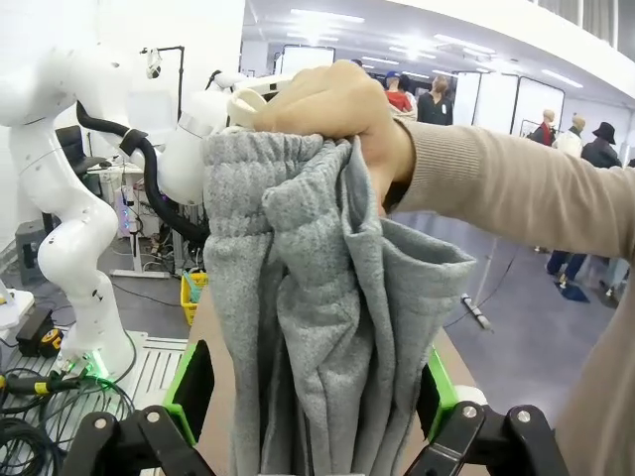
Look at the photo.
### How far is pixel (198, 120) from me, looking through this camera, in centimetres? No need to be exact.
It's roughly 44 centimetres from the lens.

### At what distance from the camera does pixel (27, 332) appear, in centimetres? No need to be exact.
Pixel (27, 332) sits about 72 centimetres away.

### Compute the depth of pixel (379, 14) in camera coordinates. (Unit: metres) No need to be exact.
About 3.85 metres from the camera.

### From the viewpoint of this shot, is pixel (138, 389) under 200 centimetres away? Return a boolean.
true

